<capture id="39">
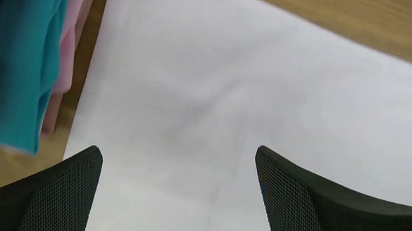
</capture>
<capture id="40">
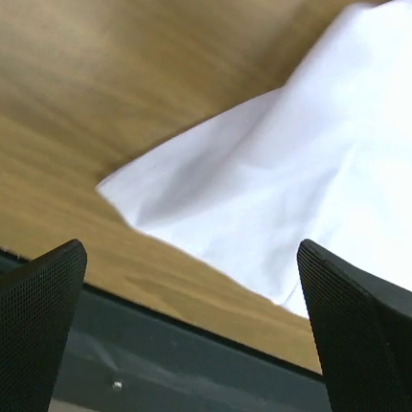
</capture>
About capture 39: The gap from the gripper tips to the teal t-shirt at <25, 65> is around 9.8 centimetres.
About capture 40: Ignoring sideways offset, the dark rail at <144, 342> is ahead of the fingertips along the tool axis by 1.8 centimetres.
